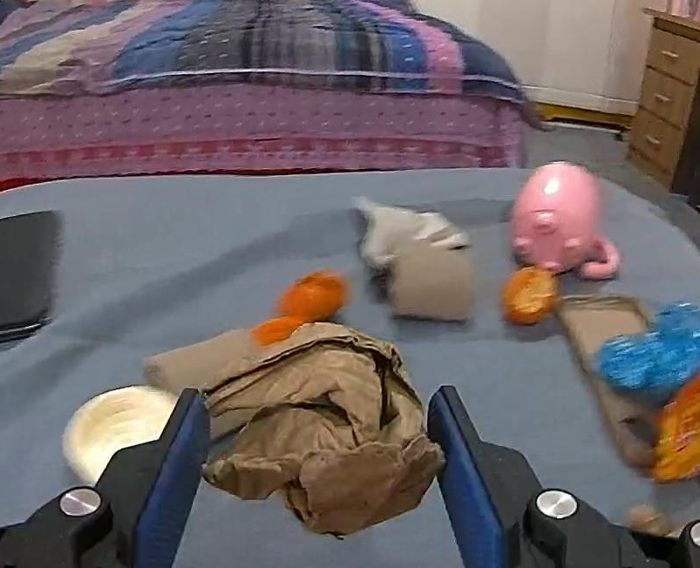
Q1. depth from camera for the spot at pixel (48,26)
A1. 1.68 m or so.

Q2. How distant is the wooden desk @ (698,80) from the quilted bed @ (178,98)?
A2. roughly 1.94 m

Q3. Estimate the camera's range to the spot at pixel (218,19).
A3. Estimated at 1.40 m.

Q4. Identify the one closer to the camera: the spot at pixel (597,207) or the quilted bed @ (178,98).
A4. Looks like the spot at pixel (597,207).

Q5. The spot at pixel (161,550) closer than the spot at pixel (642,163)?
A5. yes

